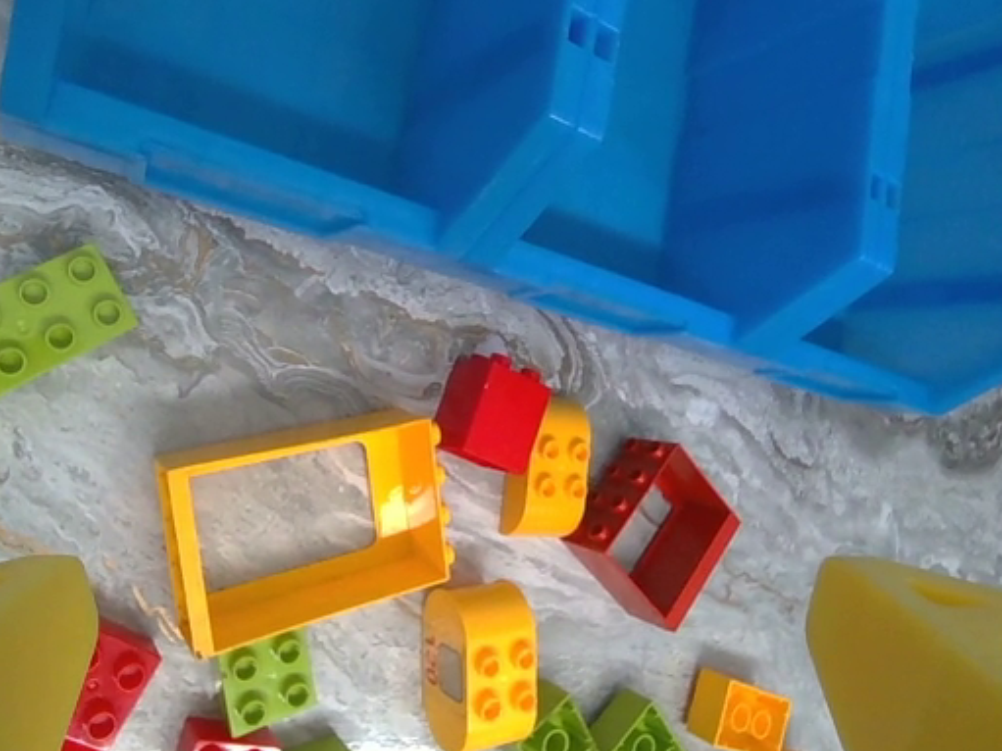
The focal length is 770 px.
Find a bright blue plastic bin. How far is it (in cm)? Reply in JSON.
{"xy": [344, 40], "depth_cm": 31.8}
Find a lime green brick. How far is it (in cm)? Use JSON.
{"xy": [265, 677], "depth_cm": 27.0}
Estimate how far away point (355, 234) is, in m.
0.269
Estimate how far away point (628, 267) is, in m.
0.383
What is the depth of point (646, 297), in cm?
31.8
